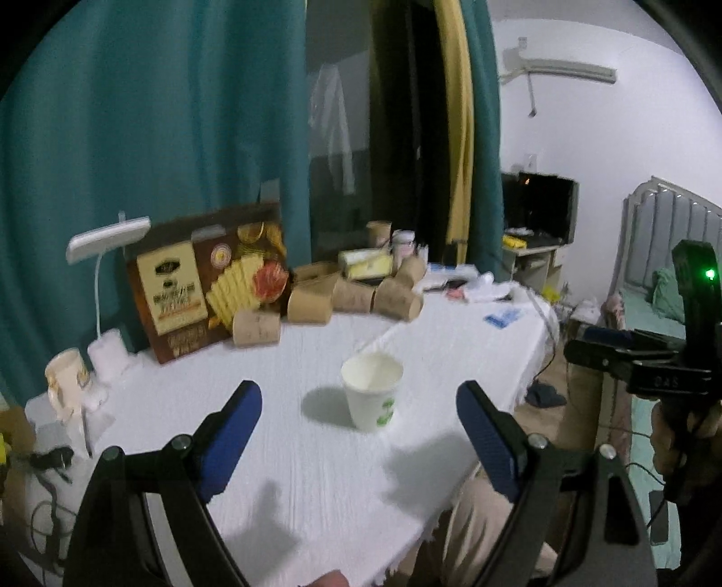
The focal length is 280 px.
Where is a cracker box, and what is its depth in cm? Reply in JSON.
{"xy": [196, 270], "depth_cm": 44.6}
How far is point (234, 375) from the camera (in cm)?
42.6
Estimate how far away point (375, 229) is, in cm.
80.6
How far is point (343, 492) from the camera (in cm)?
24.3
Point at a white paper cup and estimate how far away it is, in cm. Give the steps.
Pixel: (372, 375)
Edges: (368, 353), (384, 426)
Size in the image = sqrt((384 - 368)^2 + (426 - 353)^2) = 75 px
Real size ≈ 9.1 cm
Depth = focal length * real size / size in the image = 280 * 9.1 / 75 = 34.0 cm
